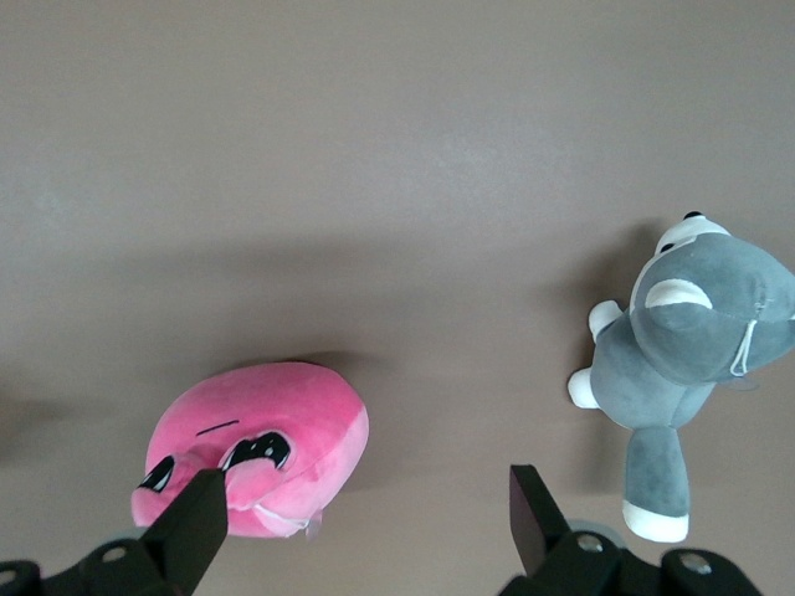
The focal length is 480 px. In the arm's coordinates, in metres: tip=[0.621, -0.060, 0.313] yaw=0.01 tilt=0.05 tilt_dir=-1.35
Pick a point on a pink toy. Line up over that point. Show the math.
Pink toy: pixel (282, 427)
Where the gripper would land: (382, 307)
Error right in the picture ≈ -0.073 m
Error up in the picture ≈ -0.064 m
Picture right, in the arm's axes = (cos(yaw), sin(yaw)) = (cos(0.01), sin(0.01)) = (1.000, 0.010)
Picture up, in the arm's axes = (-sin(yaw), cos(yaw)) = (-0.010, 1.000)
Move = error right * picture right + error up * picture up = -0.073 * (1.000, 0.010) + (-0.064) * (-0.010, 1.000) = (-0.072, -0.065) m
New position = tip + move = (0.621, -0.060) + (-0.072, -0.065) = (0.549, -0.125) m
Distance to move = sqrt((-0.072)^2 + (-0.065)^2) = 0.097 m
Lined up before moving (within 0.02 m)? 0.097 >= 0.02, so no
